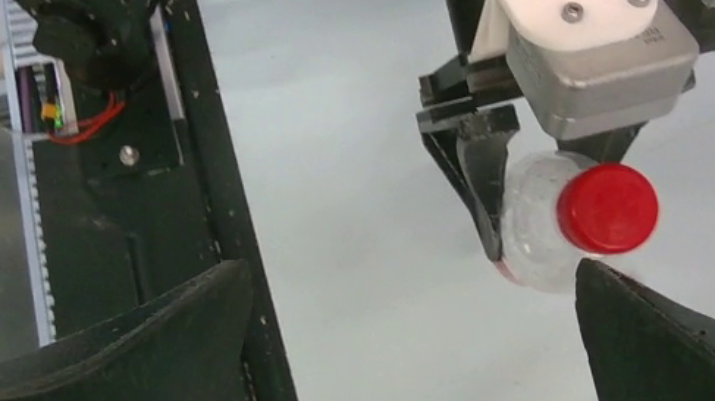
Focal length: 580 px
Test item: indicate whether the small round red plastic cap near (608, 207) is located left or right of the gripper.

Right.

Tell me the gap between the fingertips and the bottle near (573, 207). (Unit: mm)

Roughly 67 millimetres.

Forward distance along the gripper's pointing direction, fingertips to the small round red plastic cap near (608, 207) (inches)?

Roughly 1.4 inches.

